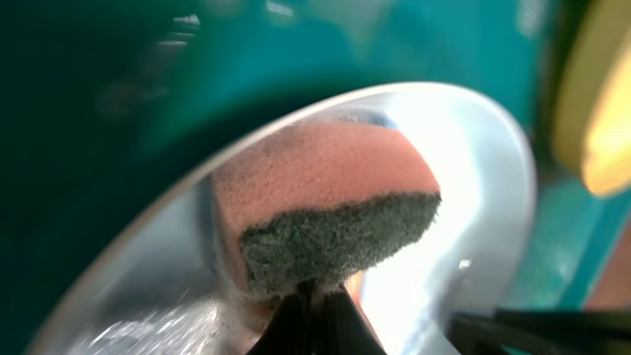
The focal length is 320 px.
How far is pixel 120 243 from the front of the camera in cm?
8.0

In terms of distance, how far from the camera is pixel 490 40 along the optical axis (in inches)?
4.68

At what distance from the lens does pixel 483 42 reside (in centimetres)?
11.8

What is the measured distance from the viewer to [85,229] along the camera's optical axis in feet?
0.245

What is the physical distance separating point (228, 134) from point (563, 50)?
0.157 m

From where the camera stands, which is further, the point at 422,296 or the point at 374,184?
the point at 422,296

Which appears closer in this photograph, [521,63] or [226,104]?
[226,104]

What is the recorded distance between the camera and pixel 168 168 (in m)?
0.078

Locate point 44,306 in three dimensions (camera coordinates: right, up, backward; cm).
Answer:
(-6.6, -3.1, -7.7)

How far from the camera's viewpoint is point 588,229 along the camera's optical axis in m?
0.266

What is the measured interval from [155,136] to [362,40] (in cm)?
6.2

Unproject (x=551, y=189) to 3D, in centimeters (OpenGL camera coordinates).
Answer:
(14.7, -0.7, -19.8)

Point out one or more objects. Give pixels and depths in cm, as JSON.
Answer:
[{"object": "sponge", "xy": [325, 213], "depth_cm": 8.7}, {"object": "plate", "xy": [477, 197], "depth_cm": 15.0}]

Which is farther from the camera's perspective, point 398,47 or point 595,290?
point 595,290

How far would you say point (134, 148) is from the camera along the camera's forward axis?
2.88 inches

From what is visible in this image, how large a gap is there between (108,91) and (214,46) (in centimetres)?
2.4

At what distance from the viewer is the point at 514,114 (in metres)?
0.146

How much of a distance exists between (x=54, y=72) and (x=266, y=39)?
0.145 ft
